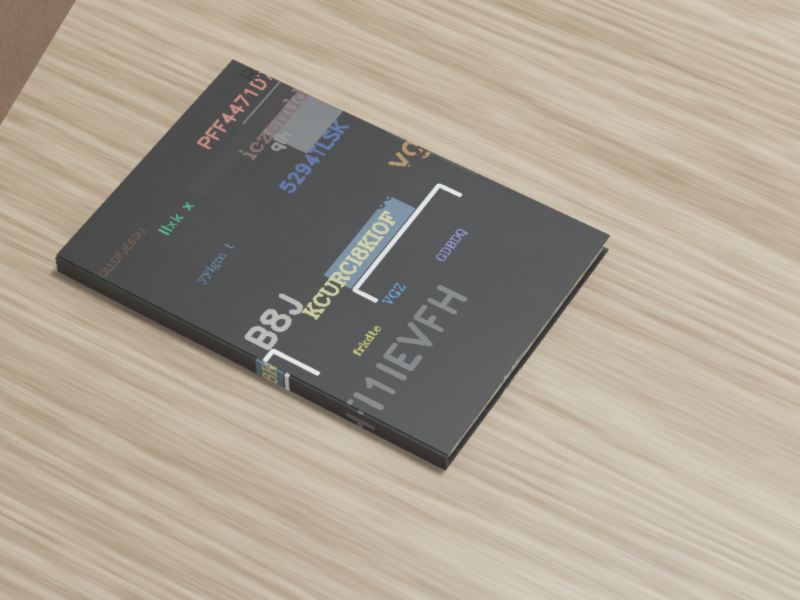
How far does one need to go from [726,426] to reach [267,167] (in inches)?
8.69

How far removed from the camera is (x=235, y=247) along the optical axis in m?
1.045

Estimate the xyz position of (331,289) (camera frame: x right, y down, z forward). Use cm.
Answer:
(-2.7, -0.4, 103.1)

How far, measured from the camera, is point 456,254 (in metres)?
1.041

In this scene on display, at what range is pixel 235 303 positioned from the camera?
1027mm

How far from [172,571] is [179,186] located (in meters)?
0.180

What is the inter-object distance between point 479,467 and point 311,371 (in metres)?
0.076

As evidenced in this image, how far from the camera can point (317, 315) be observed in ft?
3.356

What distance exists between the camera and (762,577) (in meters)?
0.958

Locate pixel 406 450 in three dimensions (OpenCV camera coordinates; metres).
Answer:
(0.003, 0.058, 0.995)

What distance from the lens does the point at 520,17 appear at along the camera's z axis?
1.135 m

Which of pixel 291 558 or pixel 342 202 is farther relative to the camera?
pixel 342 202

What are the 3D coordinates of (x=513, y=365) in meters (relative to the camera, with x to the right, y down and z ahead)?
(0.044, 0.026, 1.007)

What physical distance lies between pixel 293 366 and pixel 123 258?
0.291 feet

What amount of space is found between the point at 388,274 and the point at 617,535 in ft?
0.480

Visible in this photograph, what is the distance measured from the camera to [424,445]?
98.5 cm

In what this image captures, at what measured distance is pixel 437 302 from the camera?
1.026 m

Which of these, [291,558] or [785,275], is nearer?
[291,558]

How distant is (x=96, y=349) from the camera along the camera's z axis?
102.7 cm

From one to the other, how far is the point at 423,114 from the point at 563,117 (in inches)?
2.35

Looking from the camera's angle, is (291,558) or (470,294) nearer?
(291,558)
